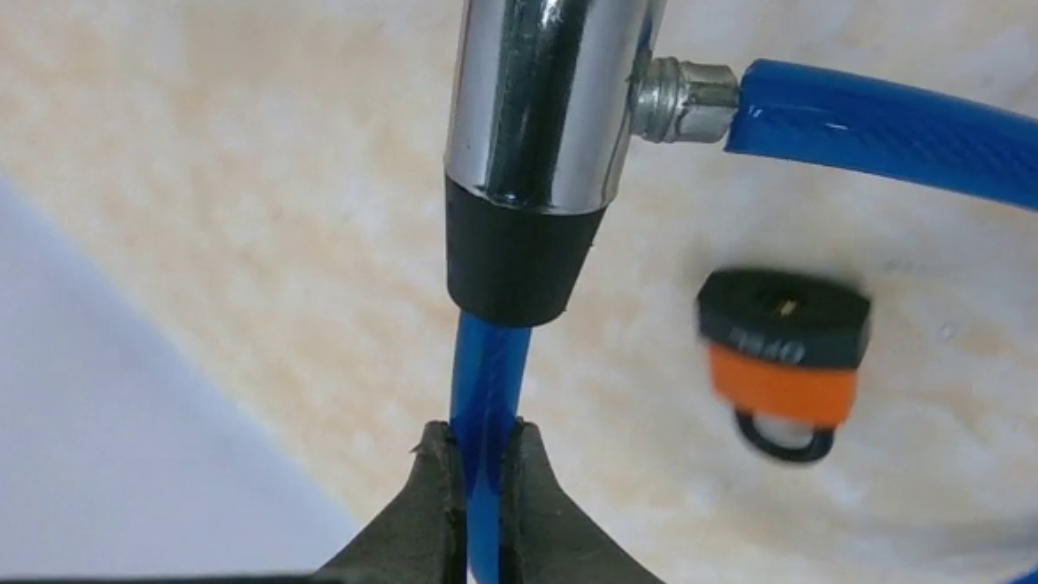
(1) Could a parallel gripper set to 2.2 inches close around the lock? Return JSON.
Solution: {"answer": true}
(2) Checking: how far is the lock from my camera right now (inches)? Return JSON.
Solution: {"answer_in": 8}
